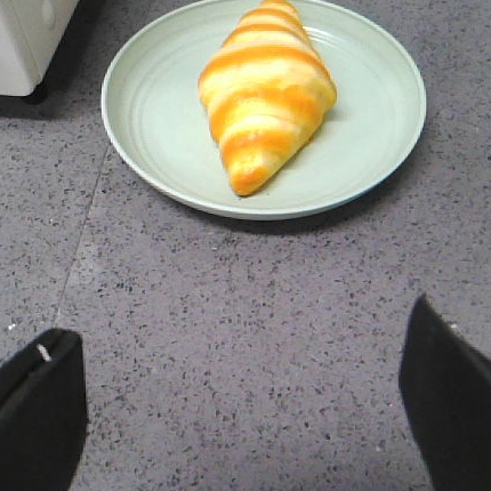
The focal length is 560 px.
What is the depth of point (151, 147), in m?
0.344
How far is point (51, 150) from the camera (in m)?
0.357
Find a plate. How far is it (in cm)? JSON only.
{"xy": [154, 115], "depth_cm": 36.5}
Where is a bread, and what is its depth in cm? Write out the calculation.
Location: (266, 85)
Edges: (214, 139), (311, 42)
Apparent span = sqrt((311 - 214)^2 + (139 - 42)^2) = 137 px
True span: about 8.5 cm
Depth = focal length * true span / apparent span = 560 * 8.5 / 137 = 34.7 cm
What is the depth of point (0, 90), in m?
0.343
